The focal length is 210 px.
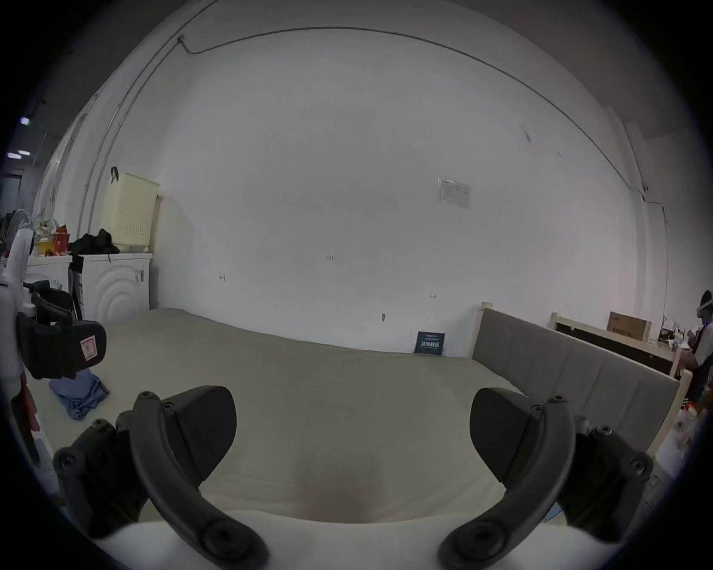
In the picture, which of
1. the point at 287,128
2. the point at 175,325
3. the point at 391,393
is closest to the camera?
the point at 391,393

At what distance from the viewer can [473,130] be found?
1.06m

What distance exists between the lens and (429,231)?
1.12 m

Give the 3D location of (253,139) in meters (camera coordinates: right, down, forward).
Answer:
(-0.647, -0.922, 1.021)

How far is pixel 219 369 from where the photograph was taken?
2.014 feet

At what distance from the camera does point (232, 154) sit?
1.03 m

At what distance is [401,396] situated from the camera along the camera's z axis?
67.0cm

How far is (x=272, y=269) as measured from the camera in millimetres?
1105

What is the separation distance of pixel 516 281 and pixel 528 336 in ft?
2.10

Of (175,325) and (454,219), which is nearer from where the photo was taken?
(175,325)

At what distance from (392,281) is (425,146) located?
860 mm

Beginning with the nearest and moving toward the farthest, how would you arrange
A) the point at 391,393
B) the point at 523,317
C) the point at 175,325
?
1. the point at 391,393
2. the point at 175,325
3. the point at 523,317

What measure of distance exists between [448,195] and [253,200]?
1.14 meters

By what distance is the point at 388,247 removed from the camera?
1.12 meters

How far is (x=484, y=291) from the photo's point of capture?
3.803ft

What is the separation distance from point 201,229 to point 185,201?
0.28m

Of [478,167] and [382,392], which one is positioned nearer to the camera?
[382,392]

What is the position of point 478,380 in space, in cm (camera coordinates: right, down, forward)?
(54.8, 42.4, 78.4)

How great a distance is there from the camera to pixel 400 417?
0.55 m

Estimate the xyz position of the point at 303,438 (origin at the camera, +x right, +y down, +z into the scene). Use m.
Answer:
(-0.127, 0.370, 0.415)

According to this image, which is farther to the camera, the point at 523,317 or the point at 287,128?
the point at 523,317

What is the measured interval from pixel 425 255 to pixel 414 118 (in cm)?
91.1

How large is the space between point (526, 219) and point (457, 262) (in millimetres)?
691
